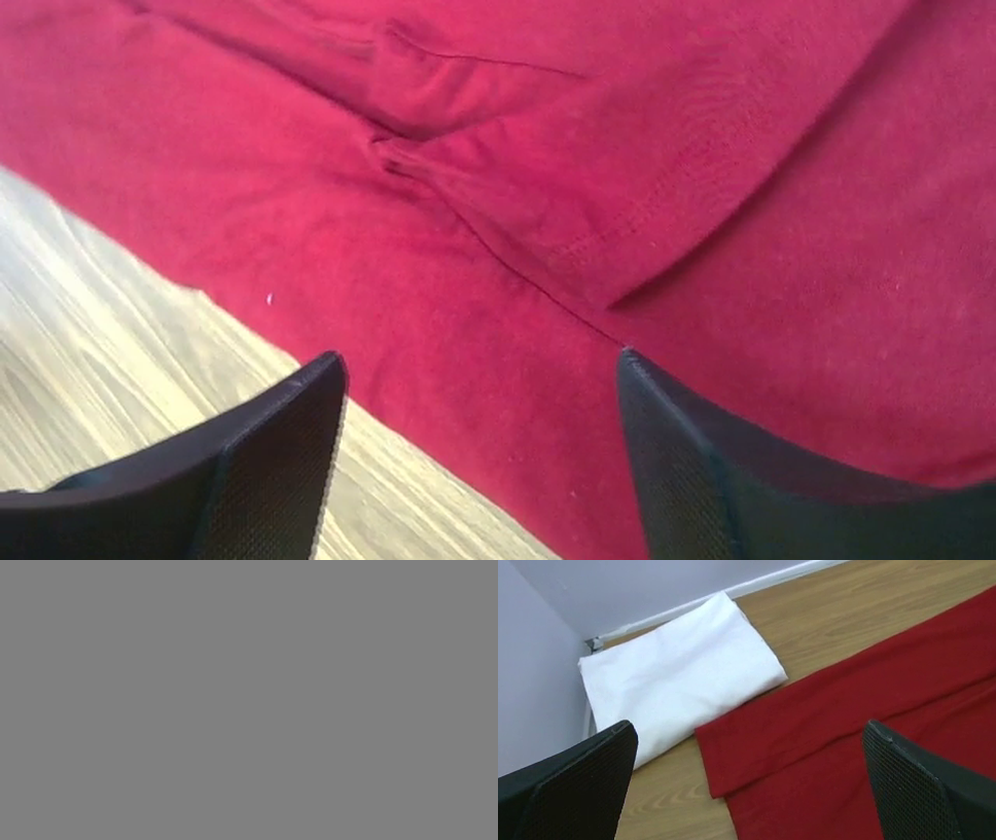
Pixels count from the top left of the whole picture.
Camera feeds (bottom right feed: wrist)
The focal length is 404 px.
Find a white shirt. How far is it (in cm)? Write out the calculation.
Position in the image: (679, 675)
Opposite edges: (594, 722), (753, 628)
Size in pixels = sqrt((753 - 594)^2 + (722 - 628)^2) = 185 px
Actual size ≈ 24.7 cm
Depth = focal length * actual size / size in pixels = 404 * 24.7 / 185 = 53.9 cm
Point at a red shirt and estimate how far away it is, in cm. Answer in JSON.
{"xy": [957, 735], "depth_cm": 42.2}
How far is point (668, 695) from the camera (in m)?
0.52
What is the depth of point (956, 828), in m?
0.08
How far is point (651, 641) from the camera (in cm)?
61.7
